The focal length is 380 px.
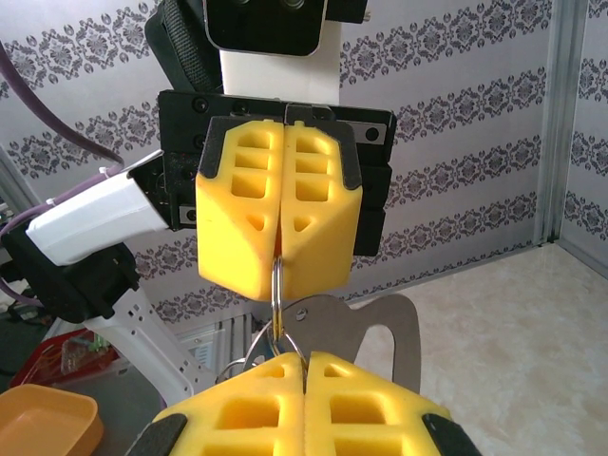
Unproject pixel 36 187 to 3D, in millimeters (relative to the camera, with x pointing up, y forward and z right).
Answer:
(82, 679, -492)

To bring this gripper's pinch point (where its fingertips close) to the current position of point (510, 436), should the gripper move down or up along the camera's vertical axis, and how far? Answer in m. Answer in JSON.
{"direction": "down", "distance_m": 0.253}

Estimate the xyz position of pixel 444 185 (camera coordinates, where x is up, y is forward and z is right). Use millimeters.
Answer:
(99, 798, 299)

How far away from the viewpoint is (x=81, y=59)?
59.2 cm

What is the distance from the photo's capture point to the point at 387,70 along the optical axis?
0.667 metres

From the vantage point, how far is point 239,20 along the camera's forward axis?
13.5 centimetres

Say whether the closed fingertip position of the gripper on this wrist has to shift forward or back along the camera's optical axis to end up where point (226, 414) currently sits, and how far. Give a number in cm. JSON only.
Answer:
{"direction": "back", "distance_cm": 2.5}

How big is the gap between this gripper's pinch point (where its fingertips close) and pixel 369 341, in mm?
672

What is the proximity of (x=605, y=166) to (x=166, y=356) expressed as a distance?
0.821 meters

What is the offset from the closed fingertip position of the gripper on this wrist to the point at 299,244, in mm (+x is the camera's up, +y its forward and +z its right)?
(32, 4, -2)

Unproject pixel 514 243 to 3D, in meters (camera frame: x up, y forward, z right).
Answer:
(-0.028, 0.904, 0.512)

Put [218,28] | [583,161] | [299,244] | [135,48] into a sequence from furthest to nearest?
[583,161]
[135,48]
[218,28]
[299,244]

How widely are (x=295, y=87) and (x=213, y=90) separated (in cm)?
7.6

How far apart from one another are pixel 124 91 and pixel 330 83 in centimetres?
58.5

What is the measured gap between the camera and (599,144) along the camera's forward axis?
68.9cm

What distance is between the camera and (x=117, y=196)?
11.82 inches

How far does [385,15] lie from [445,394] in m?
0.633

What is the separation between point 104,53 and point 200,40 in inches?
19.86

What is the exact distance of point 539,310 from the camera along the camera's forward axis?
27.11 inches

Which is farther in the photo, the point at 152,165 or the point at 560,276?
the point at 560,276

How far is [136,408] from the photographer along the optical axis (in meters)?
0.728

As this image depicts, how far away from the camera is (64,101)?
61.8cm

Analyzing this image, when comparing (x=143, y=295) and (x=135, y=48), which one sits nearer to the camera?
(x=143, y=295)

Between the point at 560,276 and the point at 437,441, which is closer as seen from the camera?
the point at 437,441

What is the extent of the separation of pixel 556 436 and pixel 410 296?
346 millimetres

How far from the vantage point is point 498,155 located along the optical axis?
781 millimetres

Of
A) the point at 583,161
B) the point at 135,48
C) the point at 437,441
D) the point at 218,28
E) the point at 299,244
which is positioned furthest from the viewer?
the point at 583,161
